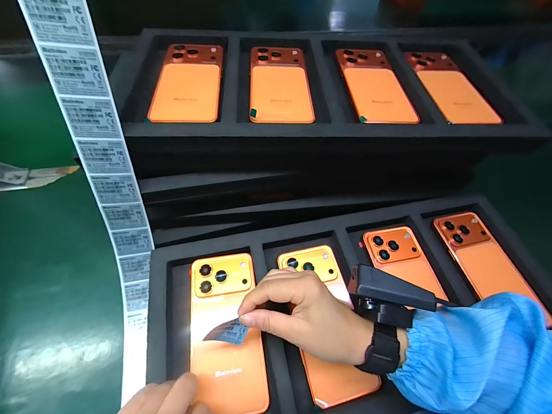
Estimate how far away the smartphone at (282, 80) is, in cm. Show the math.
Edges: (281, 47), (281, 123)
True span across the line of sight ≈ 9.7 cm
Span in pixels = 123 − 47 = 76 px
Focal length ≈ 240 px
Depth = focal length × true span / span in pixels = 240 × 9.7 / 76 = 30.6 cm
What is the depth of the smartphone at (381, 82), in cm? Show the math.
Edges: (336, 51), (419, 121)
True span across the line of sight ≈ 14.4 cm
Span in pixels = √((419 − 336)² + (121 − 51)²) = 109 px
Depth = focal length × true span / span in pixels = 240 × 14.4 / 109 = 31.7 cm
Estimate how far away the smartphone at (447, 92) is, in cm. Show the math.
Edges: (405, 52), (502, 122)
True span across the line of sight ≈ 16.2 cm
Span in pixels = √((502 − 405)² + (122 − 52)²) = 120 px
Depth = focal length × true span / span in pixels = 240 × 16.2 / 120 = 32.4 cm
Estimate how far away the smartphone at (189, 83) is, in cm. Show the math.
Edges: (185, 44), (185, 122)
True span across the line of sight ≈ 9.7 cm
Span in pixels = 122 − 44 = 78 px
Depth = focal length × true span / span in pixels = 240 × 9.7 / 78 = 29.8 cm
